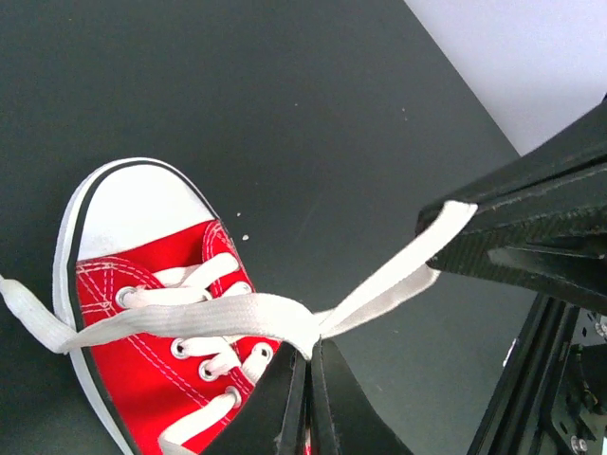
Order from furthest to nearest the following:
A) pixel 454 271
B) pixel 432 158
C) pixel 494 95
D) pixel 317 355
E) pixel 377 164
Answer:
pixel 494 95
pixel 432 158
pixel 377 164
pixel 454 271
pixel 317 355

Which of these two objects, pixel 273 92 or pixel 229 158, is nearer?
pixel 229 158

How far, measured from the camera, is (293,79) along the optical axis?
352 millimetres

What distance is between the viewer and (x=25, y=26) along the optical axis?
228 mm

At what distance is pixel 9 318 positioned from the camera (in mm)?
166

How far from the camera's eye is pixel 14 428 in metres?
0.153

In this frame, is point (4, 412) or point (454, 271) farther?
point (4, 412)

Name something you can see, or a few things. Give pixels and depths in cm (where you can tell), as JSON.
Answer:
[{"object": "tabletop", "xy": [285, 114], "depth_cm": 32.4}, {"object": "white laces", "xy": [218, 315]}, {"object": "smooth white rubber toe cap", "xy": [133, 209], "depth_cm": 17.4}, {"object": "sneaker", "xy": [133, 379], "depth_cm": 15.5}]

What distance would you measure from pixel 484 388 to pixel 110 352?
298 mm

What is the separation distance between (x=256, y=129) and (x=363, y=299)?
23.7 cm

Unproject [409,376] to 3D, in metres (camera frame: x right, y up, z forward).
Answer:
(0.078, -0.109, 0.277)

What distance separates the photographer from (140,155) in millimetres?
234

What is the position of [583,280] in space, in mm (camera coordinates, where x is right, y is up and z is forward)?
(80, -14, 105)

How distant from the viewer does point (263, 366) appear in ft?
0.533

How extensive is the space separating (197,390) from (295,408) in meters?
0.116

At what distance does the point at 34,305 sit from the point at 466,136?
50.9cm

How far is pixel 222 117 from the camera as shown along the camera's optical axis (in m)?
0.284

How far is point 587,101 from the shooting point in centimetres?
51.5
